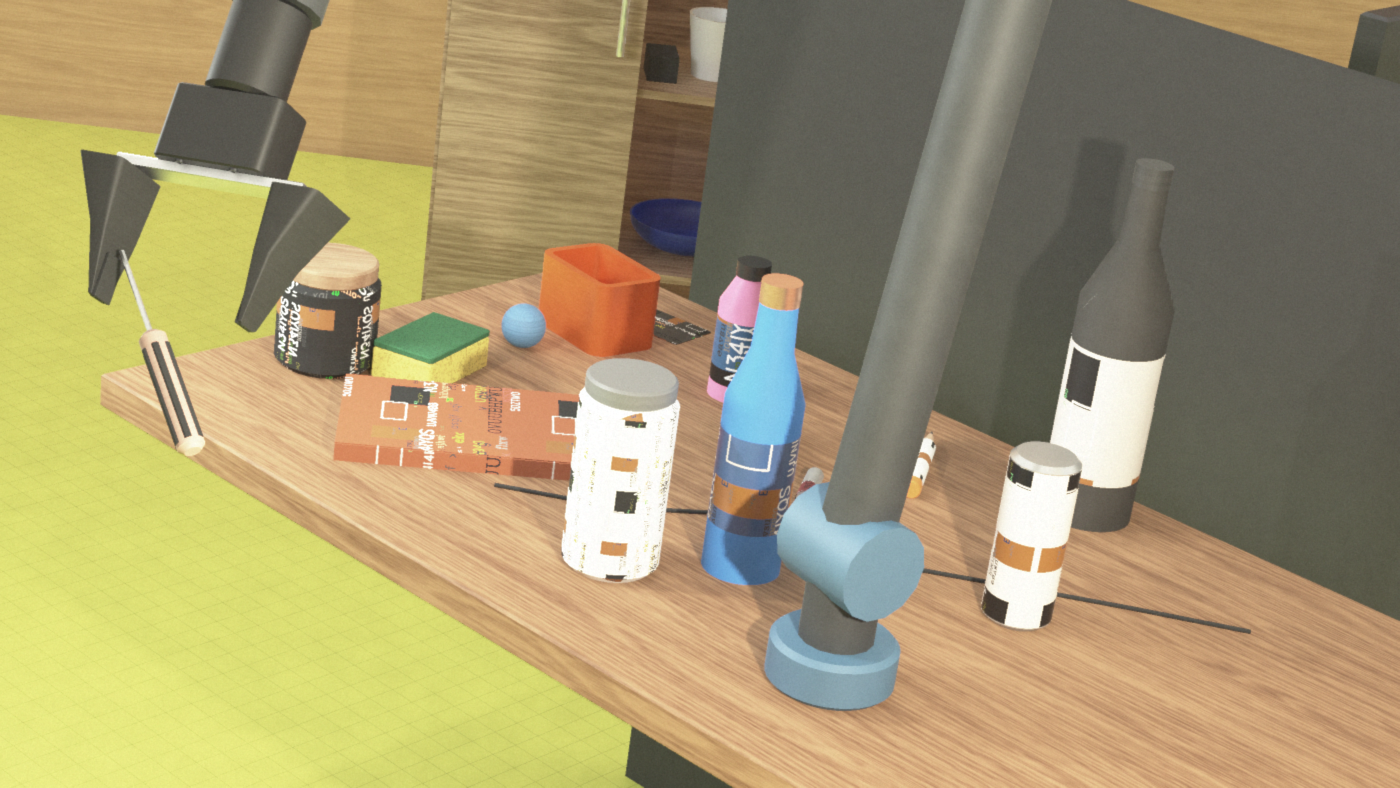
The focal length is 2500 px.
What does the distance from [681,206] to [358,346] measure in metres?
1.680

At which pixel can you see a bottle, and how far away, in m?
(757, 445), 1.815 m

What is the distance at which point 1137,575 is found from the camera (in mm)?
1960

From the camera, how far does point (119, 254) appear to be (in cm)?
135.6

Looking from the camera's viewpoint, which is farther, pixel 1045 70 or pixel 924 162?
pixel 1045 70

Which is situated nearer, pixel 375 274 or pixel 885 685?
pixel 885 685

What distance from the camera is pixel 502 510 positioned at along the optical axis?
1.923 metres

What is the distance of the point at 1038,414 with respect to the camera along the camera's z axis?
2.338 metres

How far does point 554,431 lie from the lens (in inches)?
80.13

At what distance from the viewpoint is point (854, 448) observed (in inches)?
65.32

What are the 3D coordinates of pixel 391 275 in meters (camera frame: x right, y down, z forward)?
(-0.521, -0.200, 4.222)

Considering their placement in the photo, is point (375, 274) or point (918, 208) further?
point (375, 274)

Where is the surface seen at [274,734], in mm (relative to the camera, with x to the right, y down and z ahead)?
(-482, 386, 2830)

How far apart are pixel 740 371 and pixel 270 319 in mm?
2272

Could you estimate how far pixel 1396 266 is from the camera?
205.6 cm

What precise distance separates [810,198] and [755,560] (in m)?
0.704

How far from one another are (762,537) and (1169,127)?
1.959ft

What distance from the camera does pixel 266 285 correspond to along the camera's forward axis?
51.65 inches
